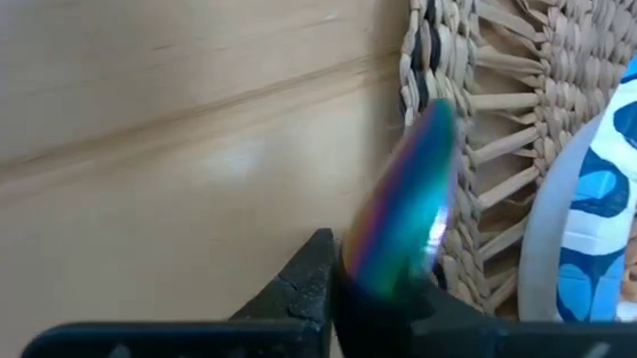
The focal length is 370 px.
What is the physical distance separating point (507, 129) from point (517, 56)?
0.026 metres

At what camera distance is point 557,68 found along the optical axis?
0.135m

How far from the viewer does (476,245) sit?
0.411 feet

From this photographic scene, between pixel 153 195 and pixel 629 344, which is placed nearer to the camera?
pixel 629 344

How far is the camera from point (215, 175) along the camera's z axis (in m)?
0.096

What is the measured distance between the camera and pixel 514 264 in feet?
0.440

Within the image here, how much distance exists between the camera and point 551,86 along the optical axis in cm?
13.4

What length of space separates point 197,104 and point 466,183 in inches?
3.34

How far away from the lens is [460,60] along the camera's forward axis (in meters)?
0.112

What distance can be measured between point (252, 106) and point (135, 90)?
1.12 inches

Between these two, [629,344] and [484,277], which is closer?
[629,344]

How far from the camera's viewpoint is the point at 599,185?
0.082 metres

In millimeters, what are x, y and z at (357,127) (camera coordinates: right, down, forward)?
(11, -15, 111)

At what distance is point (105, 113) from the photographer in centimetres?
8.4

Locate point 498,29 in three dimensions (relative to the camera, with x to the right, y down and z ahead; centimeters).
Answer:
(5.9, -4.9, 12.4)

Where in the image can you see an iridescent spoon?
(404, 222)

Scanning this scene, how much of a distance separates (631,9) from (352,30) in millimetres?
128

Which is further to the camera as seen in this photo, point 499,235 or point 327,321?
point 499,235
